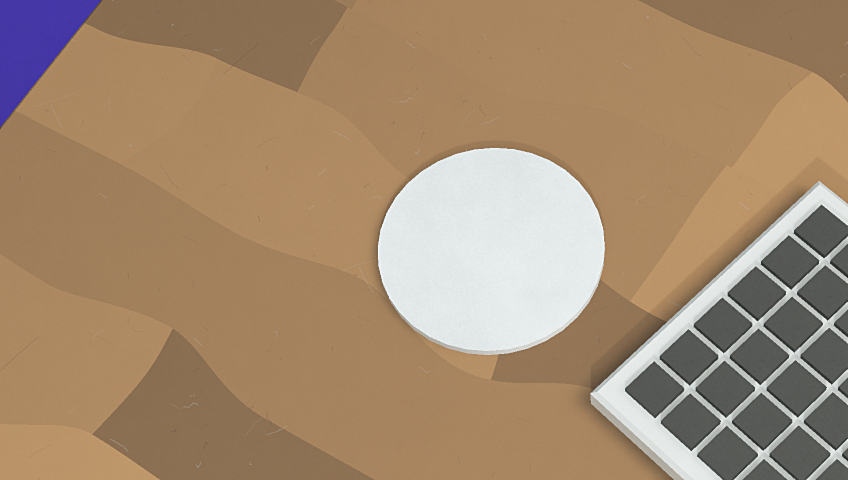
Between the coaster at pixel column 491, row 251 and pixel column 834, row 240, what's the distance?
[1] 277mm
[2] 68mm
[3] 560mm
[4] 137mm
4
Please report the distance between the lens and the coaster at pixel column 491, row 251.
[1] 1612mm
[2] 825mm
2
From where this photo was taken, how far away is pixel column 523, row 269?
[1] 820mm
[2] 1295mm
1
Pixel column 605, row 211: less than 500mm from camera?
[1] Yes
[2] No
2
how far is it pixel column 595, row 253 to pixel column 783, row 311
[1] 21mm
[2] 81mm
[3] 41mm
2
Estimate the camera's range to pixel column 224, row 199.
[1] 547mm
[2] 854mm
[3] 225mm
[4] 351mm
2
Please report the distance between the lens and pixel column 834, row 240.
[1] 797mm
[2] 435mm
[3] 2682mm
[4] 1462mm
1
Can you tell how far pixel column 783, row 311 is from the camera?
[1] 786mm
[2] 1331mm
1
